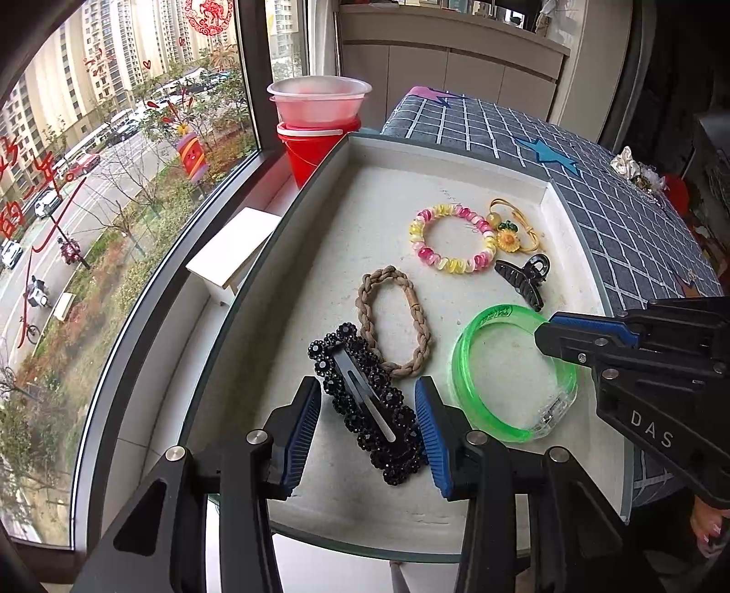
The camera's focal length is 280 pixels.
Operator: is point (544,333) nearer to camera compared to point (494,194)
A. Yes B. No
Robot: A
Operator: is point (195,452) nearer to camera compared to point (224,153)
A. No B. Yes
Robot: B
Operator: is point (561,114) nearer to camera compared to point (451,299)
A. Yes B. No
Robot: B
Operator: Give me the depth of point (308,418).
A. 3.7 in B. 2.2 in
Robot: A
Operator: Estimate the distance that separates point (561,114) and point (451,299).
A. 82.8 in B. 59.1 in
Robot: B
